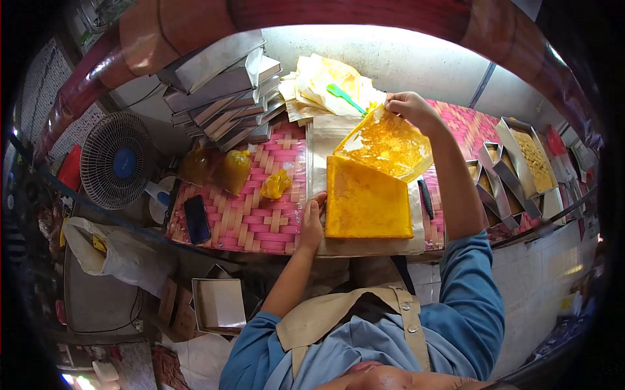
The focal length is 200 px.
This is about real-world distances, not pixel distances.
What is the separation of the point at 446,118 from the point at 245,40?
76.3 centimetres

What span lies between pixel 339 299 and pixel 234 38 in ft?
1.822

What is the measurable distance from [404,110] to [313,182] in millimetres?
319

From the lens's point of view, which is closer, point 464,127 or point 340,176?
point 340,176

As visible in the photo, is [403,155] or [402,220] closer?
[403,155]

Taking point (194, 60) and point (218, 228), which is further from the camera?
point (218, 228)

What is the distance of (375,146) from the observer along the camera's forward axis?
0.432 m

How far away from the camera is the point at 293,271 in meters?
0.398

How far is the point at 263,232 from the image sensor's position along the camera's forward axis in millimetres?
505

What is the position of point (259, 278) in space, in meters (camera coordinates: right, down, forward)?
(-0.224, 0.388, 0.832)

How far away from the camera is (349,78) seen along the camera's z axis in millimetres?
647

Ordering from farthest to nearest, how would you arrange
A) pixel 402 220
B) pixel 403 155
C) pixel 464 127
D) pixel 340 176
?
1. pixel 464 127
2. pixel 340 176
3. pixel 402 220
4. pixel 403 155

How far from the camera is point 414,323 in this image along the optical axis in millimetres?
200

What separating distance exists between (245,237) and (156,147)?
4.734 feet

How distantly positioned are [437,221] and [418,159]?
7.85 inches

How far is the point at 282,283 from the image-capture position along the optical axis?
1.284 ft

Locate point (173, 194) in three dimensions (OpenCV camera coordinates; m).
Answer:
(-0.472, 0.004, 0.579)

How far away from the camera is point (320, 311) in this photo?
29.3 cm

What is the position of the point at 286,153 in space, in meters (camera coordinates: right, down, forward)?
(-0.069, -0.122, 0.601)

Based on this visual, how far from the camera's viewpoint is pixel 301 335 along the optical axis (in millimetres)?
241

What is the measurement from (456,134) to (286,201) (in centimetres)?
68.6

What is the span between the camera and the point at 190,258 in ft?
3.483

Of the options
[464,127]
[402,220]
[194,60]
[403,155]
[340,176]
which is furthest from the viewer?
[464,127]
